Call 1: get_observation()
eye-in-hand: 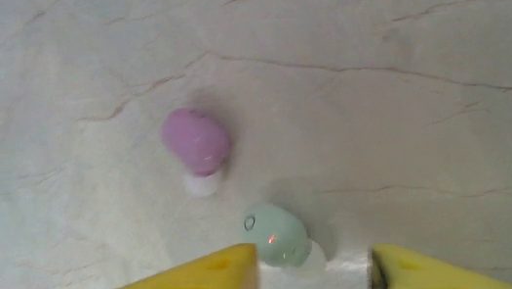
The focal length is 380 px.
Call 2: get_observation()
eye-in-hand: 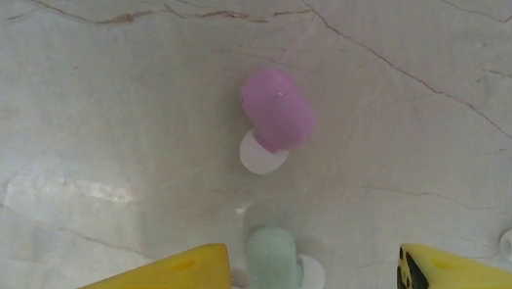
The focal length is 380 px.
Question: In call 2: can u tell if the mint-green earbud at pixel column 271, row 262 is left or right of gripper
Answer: left

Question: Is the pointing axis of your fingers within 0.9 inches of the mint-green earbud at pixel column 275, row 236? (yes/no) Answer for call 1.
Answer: yes

